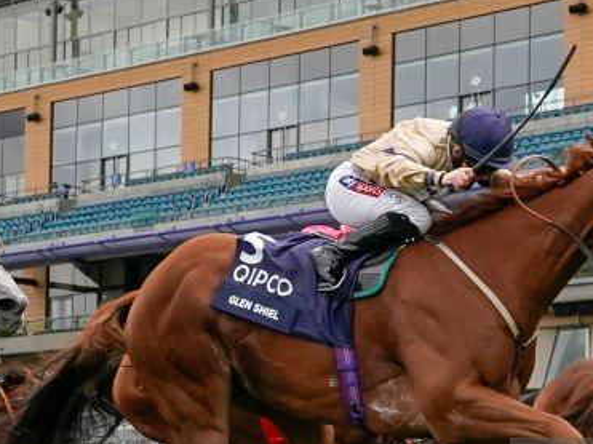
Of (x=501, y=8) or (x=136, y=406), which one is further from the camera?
(x=501, y=8)

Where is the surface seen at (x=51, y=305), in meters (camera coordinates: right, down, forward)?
(-7.89, 2.72, 59.69)

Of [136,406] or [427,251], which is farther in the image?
[136,406]

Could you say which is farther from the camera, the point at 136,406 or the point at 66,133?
the point at 66,133

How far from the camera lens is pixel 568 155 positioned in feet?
33.0

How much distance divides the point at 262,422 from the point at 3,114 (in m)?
51.4

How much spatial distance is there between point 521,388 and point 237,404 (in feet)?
5.82

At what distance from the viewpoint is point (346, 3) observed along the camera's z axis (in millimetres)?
54547

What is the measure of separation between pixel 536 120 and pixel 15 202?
2107cm

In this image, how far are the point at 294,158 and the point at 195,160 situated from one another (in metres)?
4.26

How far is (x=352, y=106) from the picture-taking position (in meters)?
53.8

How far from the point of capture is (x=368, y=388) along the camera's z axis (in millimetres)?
9702

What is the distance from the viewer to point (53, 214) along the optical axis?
5897 centimetres

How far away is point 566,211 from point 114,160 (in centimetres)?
5103

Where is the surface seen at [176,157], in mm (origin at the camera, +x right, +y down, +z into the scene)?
(-3766, -2027, 58321)

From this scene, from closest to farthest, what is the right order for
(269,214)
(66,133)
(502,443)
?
1. (502,443)
2. (269,214)
3. (66,133)

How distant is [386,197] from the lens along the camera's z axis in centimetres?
1014

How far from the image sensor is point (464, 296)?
9433mm

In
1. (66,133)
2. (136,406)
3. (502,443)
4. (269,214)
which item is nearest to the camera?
(502,443)

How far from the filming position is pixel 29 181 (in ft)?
204

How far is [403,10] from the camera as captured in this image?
53.1 m

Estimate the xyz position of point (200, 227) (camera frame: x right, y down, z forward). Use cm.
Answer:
(-267, 16, 5154)

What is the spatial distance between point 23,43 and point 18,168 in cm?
545
